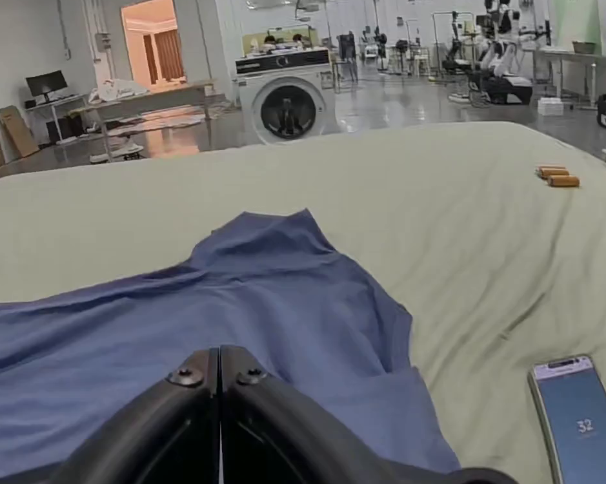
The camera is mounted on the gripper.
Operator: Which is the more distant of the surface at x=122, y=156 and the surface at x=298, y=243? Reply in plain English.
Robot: I think the surface at x=122, y=156.
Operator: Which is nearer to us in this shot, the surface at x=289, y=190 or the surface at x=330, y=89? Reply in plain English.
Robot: The surface at x=289, y=190, by the look of it.
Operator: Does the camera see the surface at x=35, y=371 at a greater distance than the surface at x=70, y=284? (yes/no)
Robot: no
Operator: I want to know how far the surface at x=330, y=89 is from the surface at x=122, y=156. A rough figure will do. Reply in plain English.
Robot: Somewhere around 2223 millimetres.
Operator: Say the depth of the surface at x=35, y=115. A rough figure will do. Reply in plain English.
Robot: 4823 millimetres or so.
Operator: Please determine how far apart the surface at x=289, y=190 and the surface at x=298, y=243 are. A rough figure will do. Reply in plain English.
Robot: Somewhere around 253 millimetres.
